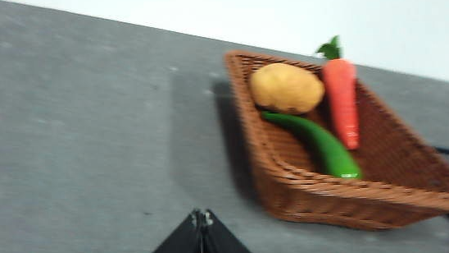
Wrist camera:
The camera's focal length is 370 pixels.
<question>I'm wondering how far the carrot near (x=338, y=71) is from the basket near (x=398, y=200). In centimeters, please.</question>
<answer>Approximately 25.0 cm.</answer>
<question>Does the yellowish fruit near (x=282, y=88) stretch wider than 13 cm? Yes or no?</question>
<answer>No.</answer>
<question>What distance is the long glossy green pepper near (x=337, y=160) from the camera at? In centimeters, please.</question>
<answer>Approximately 36.0 cm.</answer>
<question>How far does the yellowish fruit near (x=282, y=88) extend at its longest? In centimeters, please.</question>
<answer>Approximately 9.3 cm.</answer>
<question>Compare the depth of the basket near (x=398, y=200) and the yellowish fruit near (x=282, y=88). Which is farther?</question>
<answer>The yellowish fruit.</answer>
